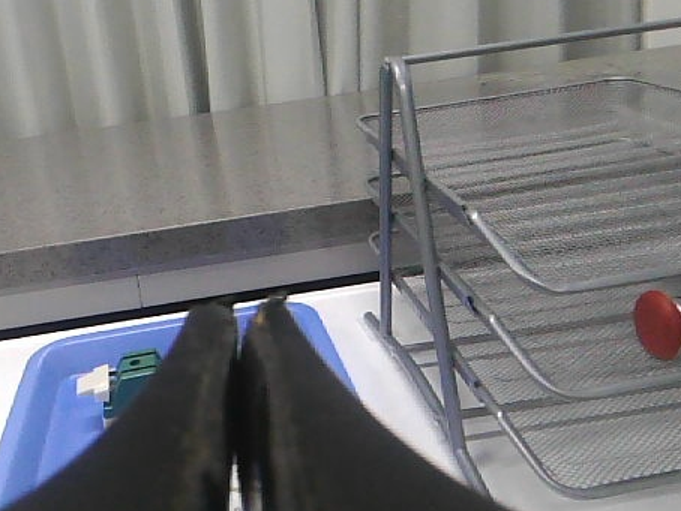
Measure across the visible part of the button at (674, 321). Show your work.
Physical size ≈ 3.2 cm
Edges: (672, 297), (677, 357)
Size in the image = √((677 − 672)² + (357 − 297)²) = 60 px
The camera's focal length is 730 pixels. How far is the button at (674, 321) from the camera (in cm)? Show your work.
Depth = focal length × physical size ÷ size in the image = 730 × 3.2 ÷ 60 = 38.9 cm
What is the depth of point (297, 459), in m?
0.074
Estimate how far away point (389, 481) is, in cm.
6.9
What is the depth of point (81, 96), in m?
1.379
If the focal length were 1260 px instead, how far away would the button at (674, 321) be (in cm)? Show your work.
Depth = focal length × physical size ÷ size in the image = 1260 × 3.2 ÷ 60 = 67.2 cm
